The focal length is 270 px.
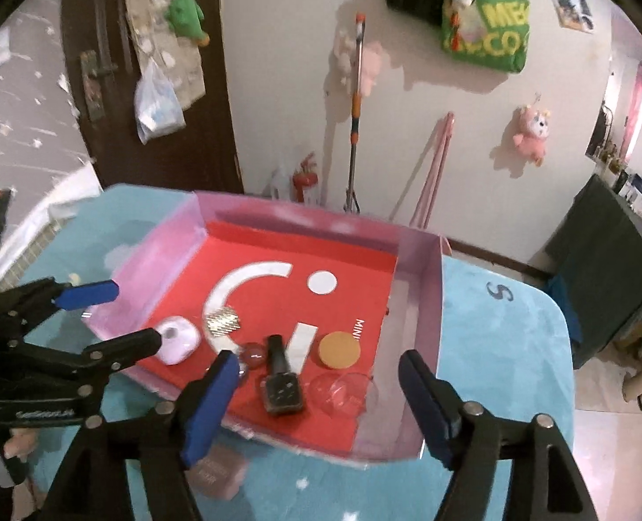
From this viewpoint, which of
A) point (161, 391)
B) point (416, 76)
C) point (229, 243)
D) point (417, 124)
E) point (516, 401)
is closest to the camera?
point (161, 391)

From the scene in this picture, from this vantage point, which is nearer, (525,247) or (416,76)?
(416,76)

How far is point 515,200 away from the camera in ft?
3.423

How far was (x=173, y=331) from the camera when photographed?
0.761 feet

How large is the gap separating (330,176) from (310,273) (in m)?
1.135

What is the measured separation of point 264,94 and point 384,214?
87.4 centimetres

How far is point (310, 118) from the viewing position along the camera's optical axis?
1159mm

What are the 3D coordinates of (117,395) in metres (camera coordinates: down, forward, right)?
(0.139, 0.203, -0.220)

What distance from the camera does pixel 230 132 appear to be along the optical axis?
1.299m

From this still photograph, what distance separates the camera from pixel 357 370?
235mm

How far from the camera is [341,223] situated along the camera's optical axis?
0.988 ft

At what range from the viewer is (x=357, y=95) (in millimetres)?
900

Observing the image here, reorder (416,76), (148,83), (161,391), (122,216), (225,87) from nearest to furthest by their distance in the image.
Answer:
(161,391), (122,216), (148,83), (416,76), (225,87)

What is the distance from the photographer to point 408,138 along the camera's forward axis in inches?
42.21

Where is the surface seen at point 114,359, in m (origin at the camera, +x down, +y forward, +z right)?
(0.051, 0.108, -0.112)

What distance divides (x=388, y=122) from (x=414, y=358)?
3.870 ft

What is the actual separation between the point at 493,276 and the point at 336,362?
0.256 metres

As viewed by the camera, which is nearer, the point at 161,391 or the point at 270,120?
the point at 161,391

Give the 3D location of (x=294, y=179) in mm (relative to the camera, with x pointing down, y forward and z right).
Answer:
(-406, 1317, -132)

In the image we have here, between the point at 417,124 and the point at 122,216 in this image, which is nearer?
the point at 122,216

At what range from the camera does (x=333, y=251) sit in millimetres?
319

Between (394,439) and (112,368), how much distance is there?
21.9 cm

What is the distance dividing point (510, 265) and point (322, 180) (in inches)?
45.90
